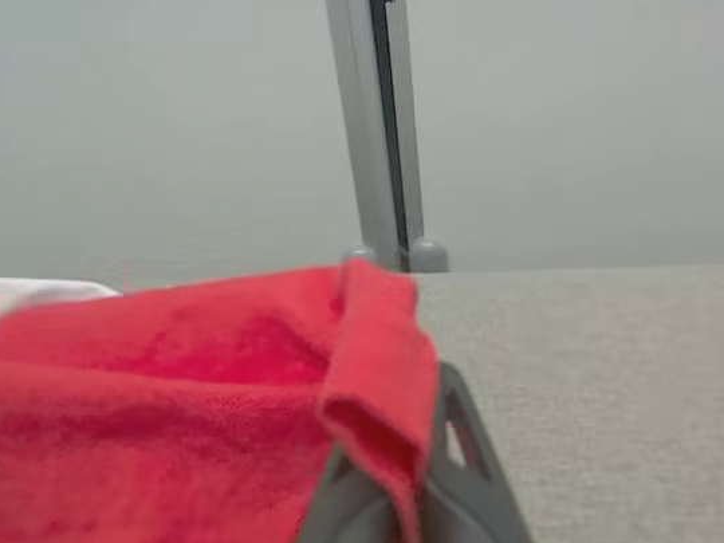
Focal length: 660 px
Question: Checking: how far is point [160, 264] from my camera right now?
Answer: 74.4 cm

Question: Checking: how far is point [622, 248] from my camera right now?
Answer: 64.6 cm

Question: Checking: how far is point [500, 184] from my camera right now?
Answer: 64.8 cm

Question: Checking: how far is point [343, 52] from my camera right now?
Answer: 61.4 cm

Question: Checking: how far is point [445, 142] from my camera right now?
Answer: 64.2 cm

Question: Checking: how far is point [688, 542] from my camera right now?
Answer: 18.4 cm

